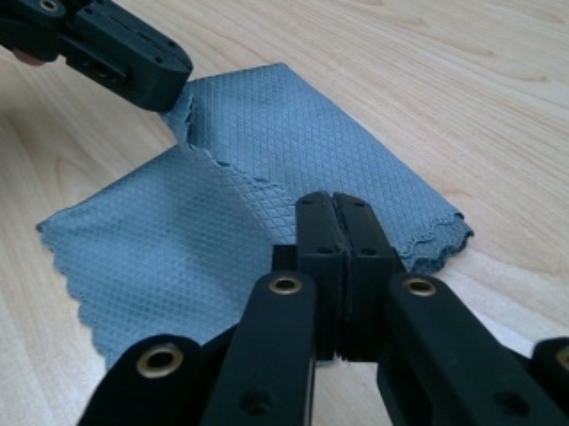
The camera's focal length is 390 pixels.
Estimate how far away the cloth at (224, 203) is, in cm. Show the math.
True span ~ 15.0 cm
Edges: (54, 256), (390, 153)
Span in the image = sqrt((390 - 54)**2 + (256 - 153)**2) = 351 px
Depth = focal length * true span / span in the image = 390 * 15.0 / 351 = 16.7 cm
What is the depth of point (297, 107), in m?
0.175
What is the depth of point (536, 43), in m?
0.228
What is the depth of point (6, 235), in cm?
17.4
